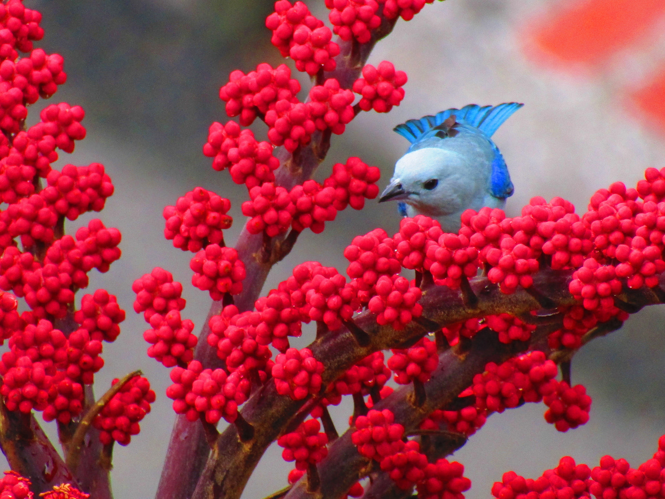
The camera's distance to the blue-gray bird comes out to 50.7 centimetres.
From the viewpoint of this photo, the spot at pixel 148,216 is 74.0 centimetres away.
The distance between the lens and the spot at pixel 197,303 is 72.0 centimetres.
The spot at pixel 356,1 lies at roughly 41.6 centimetres from the camera.
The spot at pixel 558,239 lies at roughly 36.3 centimetres from the camera.
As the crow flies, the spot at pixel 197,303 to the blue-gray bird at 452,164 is 24.8 centimetres.
